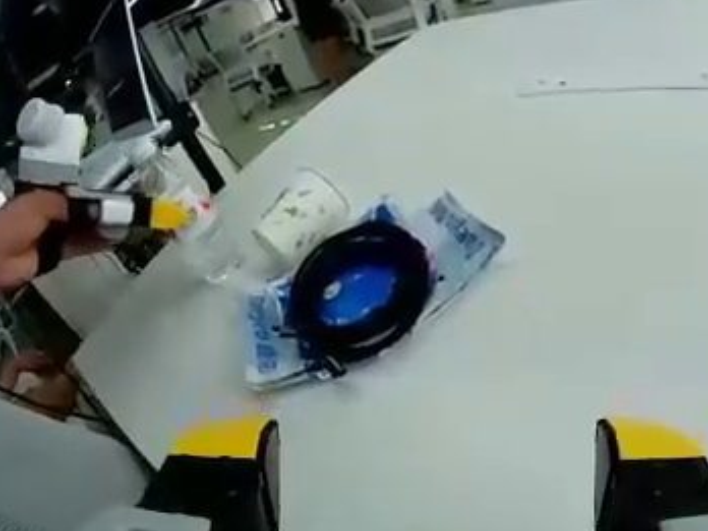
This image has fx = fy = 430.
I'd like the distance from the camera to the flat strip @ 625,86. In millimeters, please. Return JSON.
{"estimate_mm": 416}
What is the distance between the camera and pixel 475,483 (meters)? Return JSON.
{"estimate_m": 0.198}
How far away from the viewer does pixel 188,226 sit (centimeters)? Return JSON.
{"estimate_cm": 41.0}
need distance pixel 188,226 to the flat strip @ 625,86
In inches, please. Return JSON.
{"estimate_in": 20.8}
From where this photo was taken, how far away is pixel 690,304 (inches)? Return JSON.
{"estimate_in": 7.9}
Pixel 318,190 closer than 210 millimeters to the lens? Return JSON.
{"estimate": false}
